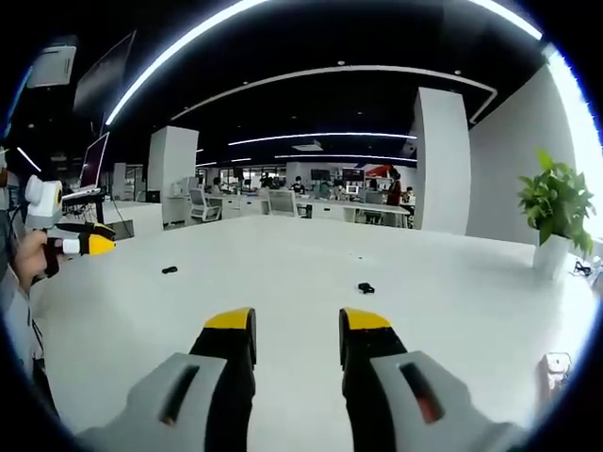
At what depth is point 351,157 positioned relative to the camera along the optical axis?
4.87 metres

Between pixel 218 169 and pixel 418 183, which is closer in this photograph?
pixel 418 183

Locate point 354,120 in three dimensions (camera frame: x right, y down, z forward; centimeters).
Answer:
(116.2, -226.4, 374.1)

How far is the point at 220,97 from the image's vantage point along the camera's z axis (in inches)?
115.94

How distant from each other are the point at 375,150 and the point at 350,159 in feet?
2.41

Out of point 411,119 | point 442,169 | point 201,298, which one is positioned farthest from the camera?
point 411,119

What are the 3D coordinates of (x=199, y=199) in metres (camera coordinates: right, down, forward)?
(-1.806, -0.464, 3.198)

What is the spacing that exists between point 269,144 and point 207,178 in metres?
2.10

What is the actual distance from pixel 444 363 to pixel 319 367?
0.477 feet

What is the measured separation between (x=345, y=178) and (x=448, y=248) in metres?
4.39

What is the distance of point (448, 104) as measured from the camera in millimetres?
1938

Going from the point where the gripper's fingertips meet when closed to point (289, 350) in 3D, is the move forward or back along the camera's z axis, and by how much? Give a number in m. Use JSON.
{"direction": "forward", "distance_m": 0.060}

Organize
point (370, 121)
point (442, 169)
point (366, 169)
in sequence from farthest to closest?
point (366, 169), point (370, 121), point (442, 169)

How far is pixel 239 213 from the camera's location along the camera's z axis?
119.15 inches

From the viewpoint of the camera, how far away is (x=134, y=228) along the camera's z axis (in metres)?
1.53

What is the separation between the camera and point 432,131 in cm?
213.7

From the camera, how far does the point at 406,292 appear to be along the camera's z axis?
321 mm

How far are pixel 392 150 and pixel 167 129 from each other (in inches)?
223.05

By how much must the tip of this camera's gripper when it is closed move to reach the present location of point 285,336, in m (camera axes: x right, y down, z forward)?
(-0.030, 0.079, 0.084)

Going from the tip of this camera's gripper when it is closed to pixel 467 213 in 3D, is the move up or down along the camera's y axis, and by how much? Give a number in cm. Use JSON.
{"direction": "up", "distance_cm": 22.4}

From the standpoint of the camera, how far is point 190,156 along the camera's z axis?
4281 millimetres

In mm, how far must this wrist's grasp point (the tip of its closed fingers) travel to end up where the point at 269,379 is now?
99

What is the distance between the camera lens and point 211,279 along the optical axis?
1.109ft

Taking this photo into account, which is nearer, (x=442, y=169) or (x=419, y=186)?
(x=442, y=169)

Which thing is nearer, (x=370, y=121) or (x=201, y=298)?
(x=201, y=298)

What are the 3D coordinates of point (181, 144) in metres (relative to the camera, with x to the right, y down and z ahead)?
(-2.955, -2.000, 3.988)

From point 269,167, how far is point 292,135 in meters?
1.02
